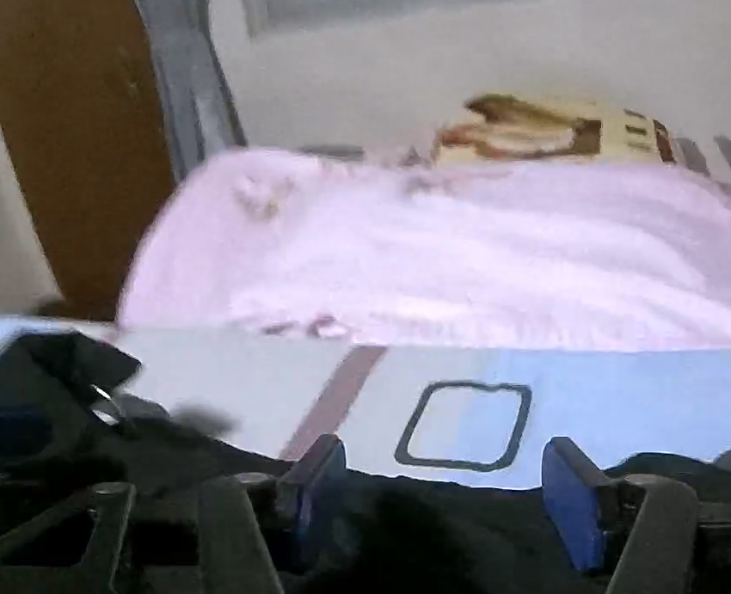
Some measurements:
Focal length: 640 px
Check: the pink blanket at pixel x=463, y=252 nearer than 30 cm to camera?
A: Yes
B: No

B

Check: the spot at pixel x=373, y=142 nearer than 300 cm to camera?
A: No
B: Yes

B

Checking: how far is the spot at pixel x=220, y=48 from my camera right now?
A: 99.4 cm
B: 174.4 cm

B

Which object, the spot at pixel x=187, y=145 or the spot at pixel x=335, y=395, has more distance to the camera?
A: the spot at pixel x=335, y=395
B: the spot at pixel x=187, y=145

B

Work out how far the spot at pixel x=425, y=463 is from the spot at pixel x=373, y=142.
A: 79.5 cm
B: 149.4 cm
C: 42.3 cm

B

distance from camera to the spot at pixel x=425, y=463?
A: 69.9 cm
B: 151.2 cm
C: 14.9 cm
D: 32.3 cm

D

Can you tell how far the spot at pixel x=592, y=196 is from the camera?
A: 34.6 cm
B: 61.3 cm
C: 108.5 cm
D: 19.6 cm

B

